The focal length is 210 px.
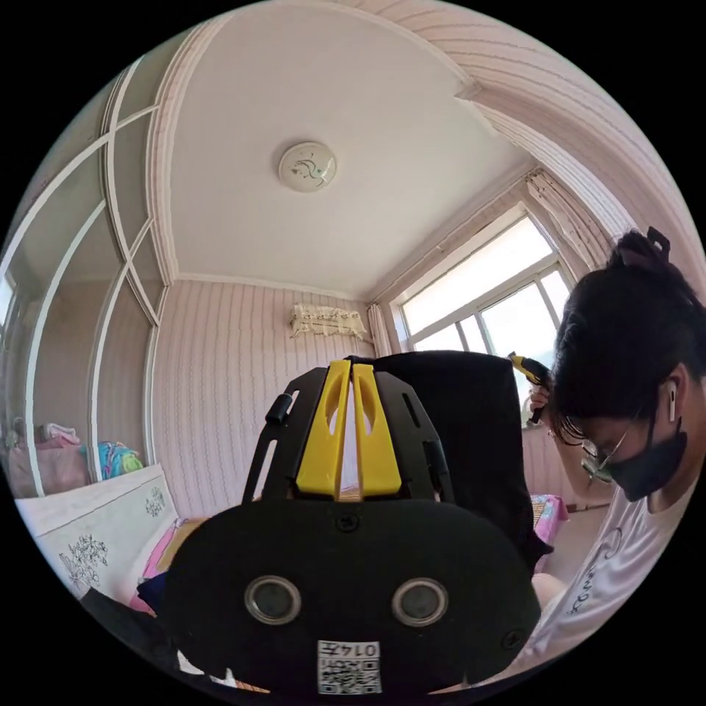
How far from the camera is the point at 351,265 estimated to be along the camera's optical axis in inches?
97.68

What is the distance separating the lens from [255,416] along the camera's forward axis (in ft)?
6.164

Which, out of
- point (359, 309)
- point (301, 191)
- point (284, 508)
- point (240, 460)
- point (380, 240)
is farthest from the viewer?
point (359, 309)

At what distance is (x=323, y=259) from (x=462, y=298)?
182.9cm

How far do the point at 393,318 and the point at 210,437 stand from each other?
8.886ft

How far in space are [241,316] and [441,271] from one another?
103.11 inches

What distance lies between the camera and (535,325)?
160.2 centimetres

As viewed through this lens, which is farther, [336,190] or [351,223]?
[351,223]

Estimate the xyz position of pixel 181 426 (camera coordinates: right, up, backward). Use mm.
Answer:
(-1594, -594, -1437)

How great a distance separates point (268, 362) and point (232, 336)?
0.492m

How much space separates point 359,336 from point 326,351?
57.5 cm

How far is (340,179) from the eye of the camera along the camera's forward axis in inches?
51.32

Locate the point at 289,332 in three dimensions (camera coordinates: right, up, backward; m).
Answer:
(-0.782, 0.349, -2.372)

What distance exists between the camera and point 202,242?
149.4cm

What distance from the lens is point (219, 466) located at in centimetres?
153.9

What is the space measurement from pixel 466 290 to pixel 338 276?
1.701 metres

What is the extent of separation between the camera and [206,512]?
1.292 meters

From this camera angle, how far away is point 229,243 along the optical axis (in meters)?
1.634

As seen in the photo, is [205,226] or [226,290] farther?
[226,290]

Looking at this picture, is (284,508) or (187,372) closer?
(284,508)

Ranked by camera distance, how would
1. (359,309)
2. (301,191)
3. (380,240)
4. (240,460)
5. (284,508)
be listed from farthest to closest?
1. (359,309)
2. (380,240)
3. (240,460)
4. (301,191)
5. (284,508)

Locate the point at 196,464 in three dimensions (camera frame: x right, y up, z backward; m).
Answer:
(-1.451, -0.944, -1.416)

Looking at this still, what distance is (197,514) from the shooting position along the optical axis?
1.231m
